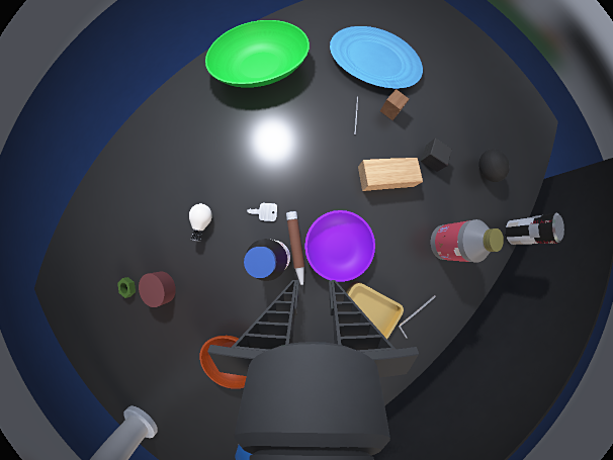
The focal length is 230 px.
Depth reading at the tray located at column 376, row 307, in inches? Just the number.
13.2
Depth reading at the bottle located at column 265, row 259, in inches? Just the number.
8.3
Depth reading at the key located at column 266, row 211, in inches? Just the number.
13.5
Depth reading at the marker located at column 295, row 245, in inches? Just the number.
12.9
